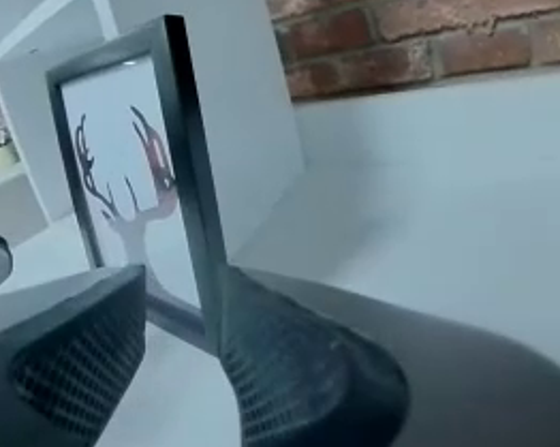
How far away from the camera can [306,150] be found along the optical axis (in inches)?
16.31

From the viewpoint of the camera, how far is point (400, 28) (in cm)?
35.6

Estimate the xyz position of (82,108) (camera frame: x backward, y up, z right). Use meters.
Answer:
(-0.185, 0.075, -0.136)

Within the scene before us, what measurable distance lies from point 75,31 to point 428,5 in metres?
0.417

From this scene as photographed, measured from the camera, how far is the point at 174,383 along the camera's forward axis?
0.657 ft

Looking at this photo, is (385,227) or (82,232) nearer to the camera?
(82,232)

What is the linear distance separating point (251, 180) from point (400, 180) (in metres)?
0.158

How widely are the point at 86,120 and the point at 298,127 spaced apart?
268 mm

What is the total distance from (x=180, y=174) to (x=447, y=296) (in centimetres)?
18.6

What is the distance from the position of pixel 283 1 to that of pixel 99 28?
10.10 inches

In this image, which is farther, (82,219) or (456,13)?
(456,13)

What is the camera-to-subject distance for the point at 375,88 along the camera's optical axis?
1.357 ft

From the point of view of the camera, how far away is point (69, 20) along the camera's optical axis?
19.7 cm

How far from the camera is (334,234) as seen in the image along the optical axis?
302 millimetres

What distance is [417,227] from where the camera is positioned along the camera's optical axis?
0.283 metres

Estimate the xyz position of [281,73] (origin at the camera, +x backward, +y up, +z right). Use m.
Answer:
(-0.346, 0.167, 0.008)

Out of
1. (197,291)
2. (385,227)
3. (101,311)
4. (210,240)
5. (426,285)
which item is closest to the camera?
(101,311)

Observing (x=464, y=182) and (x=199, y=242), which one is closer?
(x=199, y=242)

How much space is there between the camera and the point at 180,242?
0.615 feet

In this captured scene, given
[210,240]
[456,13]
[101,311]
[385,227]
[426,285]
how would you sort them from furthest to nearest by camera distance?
[456,13] → [385,227] → [426,285] → [210,240] → [101,311]

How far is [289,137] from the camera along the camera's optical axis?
37.4 cm

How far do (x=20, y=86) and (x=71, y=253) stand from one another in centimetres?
22.4

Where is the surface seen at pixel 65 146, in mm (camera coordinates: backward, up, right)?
(-215, 53, -169)
